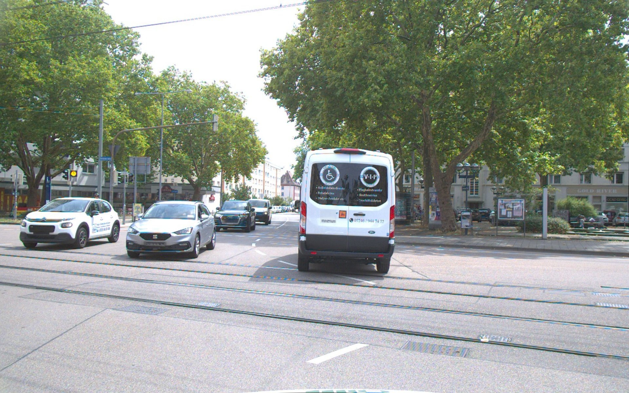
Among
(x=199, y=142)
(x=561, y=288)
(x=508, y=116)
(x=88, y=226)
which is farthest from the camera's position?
(x=199, y=142)

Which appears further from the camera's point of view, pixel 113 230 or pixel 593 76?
pixel 593 76

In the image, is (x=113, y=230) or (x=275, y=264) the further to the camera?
(x=113, y=230)

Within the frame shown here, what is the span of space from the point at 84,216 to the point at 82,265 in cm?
461

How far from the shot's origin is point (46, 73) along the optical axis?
41859 mm

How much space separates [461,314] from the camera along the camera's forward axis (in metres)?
7.19

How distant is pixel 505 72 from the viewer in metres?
25.1

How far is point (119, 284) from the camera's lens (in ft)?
31.0

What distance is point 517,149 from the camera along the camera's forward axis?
35.1 metres

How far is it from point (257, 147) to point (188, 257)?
55593mm

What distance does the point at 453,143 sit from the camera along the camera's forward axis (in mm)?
39669

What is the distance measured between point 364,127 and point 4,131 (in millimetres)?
29691

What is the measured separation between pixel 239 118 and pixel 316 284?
62195mm

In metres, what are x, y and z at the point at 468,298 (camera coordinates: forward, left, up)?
(8.49, -2.40, -1.61)

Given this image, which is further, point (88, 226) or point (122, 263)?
point (88, 226)

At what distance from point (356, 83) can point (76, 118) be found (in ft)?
94.7

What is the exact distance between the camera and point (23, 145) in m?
51.3

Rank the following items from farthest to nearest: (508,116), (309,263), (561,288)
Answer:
(508,116), (309,263), (561,288)

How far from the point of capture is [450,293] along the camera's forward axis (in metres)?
8.92

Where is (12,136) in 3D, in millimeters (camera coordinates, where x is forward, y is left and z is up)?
(42374, 24614, 4361)

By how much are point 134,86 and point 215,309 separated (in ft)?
162

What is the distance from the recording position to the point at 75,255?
46.3 feet

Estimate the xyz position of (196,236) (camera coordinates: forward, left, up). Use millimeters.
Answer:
(13723, 3204, -1071)
